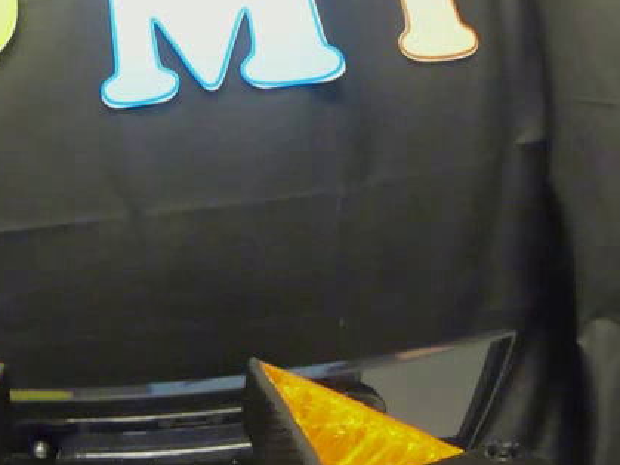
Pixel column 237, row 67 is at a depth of 64.8 cm.
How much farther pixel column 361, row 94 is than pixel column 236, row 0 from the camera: 9.7 cm.
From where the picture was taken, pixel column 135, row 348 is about 71.3 cm away.
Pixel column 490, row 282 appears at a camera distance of 92.3 cm.
